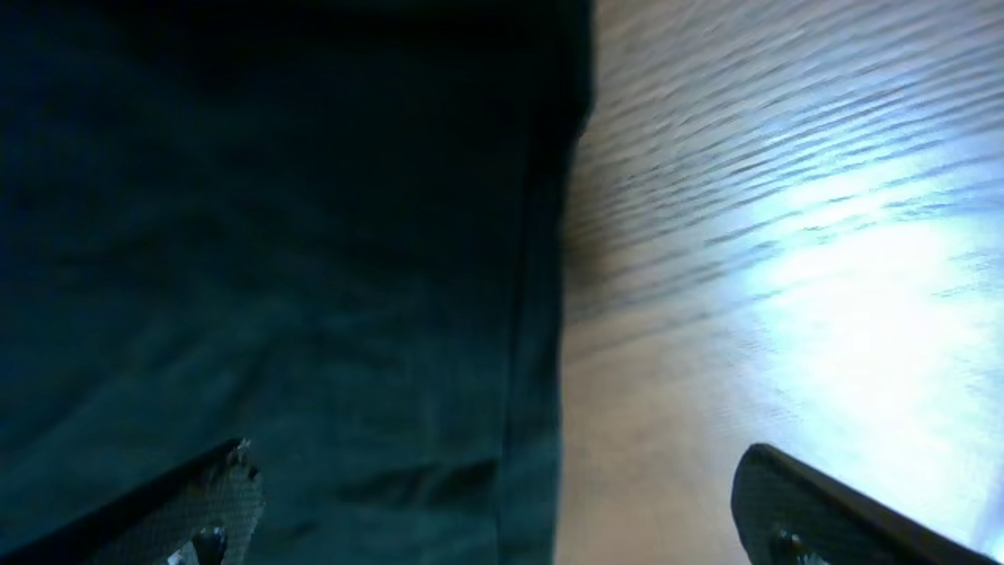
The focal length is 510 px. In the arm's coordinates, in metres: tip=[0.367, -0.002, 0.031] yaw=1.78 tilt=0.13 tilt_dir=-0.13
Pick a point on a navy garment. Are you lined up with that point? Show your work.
Navy garment: pixel (284, 164)
Where the gripper would land: (505, 325)
Offset right in the image ≈ -0.048 m
Offset up in the image ≈ 0.043 m
Image right, in the arm's axes = (cos(yaw), sin(yaw)) = (cos(1.78), sin(1.78)) = (-0.208, 0.978)
Image up, in the arm's axes = (-sin(yaw), cos(yaw)) = (-0.978, -0.208)
Move = offset right × image right + offset up × image up = -0.048 × (-0.208, 0.978) + 0.043 × (-0.978, -0.208) = (-0.032, -0.056) m
New position = tip + move = (0.367, -0.002) + (-0.032, -0.056) = (0.335, -0.058) m
Length of the move = √((-0.032)² + (-0.056)²) = 0.064 m
Lined up (within 0.02 m)? 0.064 ≥ 0.02, so no
